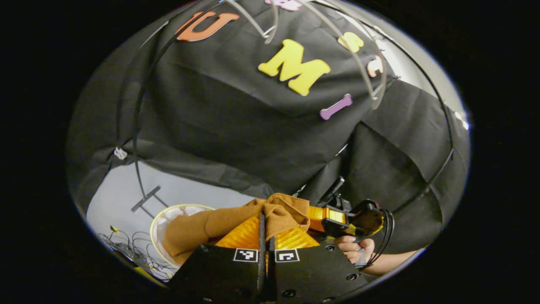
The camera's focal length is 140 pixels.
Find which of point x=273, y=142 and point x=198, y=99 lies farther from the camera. point x=273, y=142
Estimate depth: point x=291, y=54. 47.2 centimetres
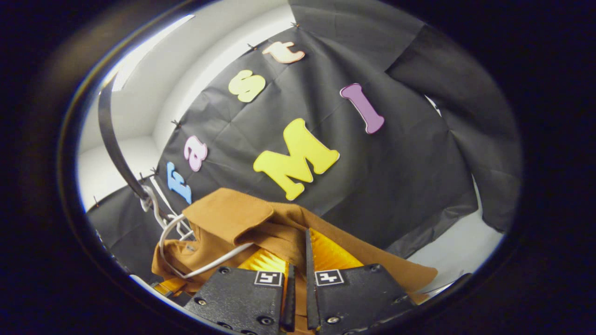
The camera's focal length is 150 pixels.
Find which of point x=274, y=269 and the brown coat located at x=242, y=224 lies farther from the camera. the brown coat located at x=242, y=224
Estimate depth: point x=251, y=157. 70.9 centimetres
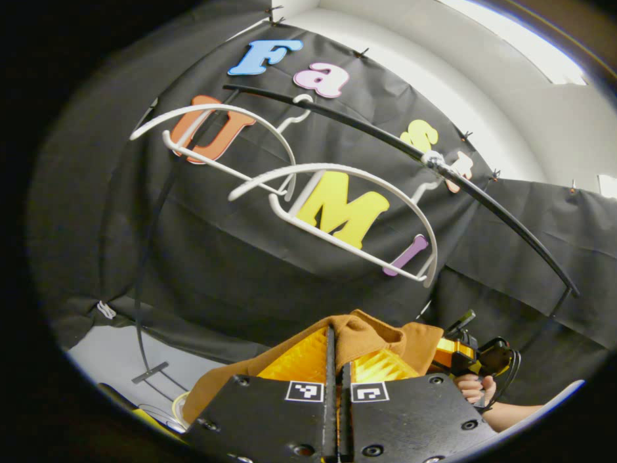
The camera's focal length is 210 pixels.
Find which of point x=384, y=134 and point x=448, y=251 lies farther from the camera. point x=448, y=251
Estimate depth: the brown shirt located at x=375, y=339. 10.7 centimetres
